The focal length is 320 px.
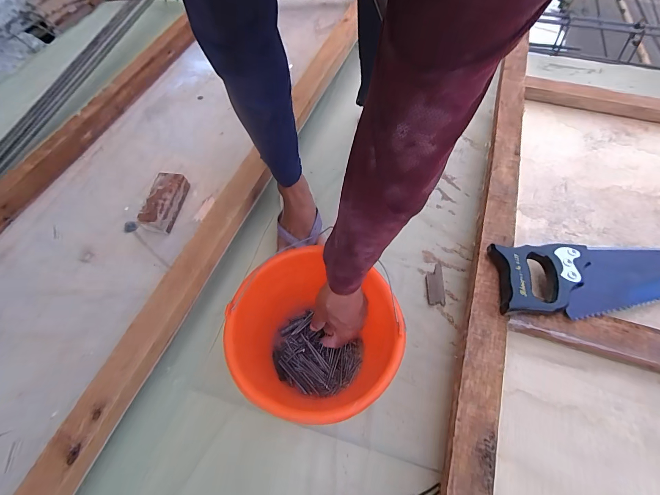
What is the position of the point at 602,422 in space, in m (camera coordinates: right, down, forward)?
(0.386, 0.247, 0.454)

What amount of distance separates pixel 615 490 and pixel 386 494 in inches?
11.67

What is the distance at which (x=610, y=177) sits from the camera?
0.684 meters

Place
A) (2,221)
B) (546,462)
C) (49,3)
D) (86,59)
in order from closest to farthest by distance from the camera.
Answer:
1. (546,462)
2. (2,221)
3. (86,59)
4. (49,3)

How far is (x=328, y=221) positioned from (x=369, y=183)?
0.506m

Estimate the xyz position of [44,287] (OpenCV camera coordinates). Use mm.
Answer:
(-535, 76, 601)

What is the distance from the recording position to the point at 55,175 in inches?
28.10

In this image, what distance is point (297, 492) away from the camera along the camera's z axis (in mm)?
473

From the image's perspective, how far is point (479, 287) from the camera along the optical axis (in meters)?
0.526

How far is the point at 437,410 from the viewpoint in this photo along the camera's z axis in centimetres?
51.5

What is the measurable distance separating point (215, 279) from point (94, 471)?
34.0cm

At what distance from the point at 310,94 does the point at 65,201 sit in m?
0.600

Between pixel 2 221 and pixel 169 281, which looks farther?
pixel 2 221

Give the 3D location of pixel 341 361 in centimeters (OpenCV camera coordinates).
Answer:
(2.0, 19.7, 55.3)

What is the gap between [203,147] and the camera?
0.765 meters

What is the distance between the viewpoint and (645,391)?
0.471 metres

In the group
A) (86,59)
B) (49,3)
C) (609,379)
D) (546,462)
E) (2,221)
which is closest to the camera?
(546,462)

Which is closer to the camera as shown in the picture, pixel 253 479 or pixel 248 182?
pixel 253 479

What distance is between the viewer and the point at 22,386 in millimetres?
517

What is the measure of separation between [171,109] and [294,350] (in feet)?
2.294

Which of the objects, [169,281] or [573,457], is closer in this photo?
[573,457]

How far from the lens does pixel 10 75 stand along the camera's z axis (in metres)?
1.087

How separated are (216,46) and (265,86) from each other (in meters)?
0.073
